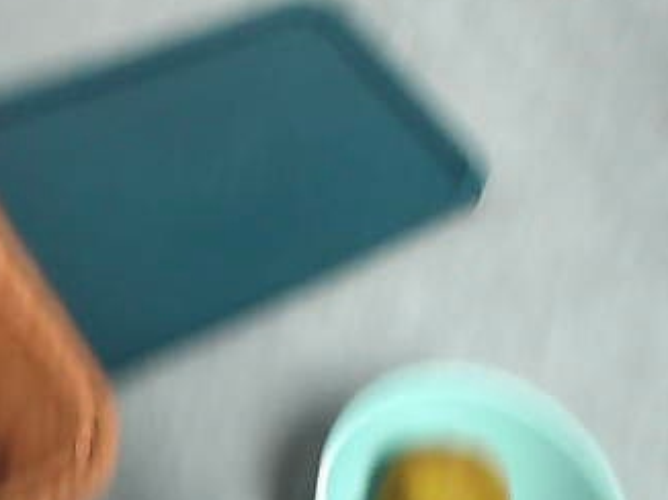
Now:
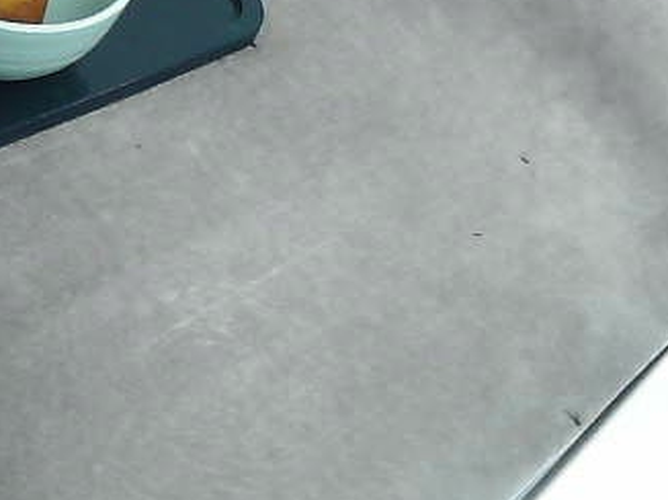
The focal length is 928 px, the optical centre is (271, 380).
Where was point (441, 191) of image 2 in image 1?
out of view
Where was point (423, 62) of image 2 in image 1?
[656, 207]
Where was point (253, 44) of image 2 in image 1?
[478, 200]
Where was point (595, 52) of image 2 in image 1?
out of view
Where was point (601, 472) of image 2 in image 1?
out of view
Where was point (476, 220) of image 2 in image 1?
out of view
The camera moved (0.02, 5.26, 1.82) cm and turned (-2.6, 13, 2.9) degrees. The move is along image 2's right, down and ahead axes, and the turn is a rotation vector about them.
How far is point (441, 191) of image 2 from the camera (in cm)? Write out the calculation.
Same point in image 1: out of view, so can't triangulate
Depth by eye ≈ 48.6 cm
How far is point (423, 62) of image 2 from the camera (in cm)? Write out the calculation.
Same point in image 1: (656, 207)
Lens distortion: small
Without the rotation = (656, 207) rotated by (2.6, -13, -2.9) degrees = (420, 162)
Shift in y = 162 - 62 = 100 px
Pixels from centre = 162 - 380 = -218 px
Depth = (focal length · move down - pixels from centre · move ahead) / shift = (928 · 5.26 - (-218) · 1.82) / 100 = (4881.28 - (-396.76)) / 100 = 5278.04 / 100 = 52.8 cm
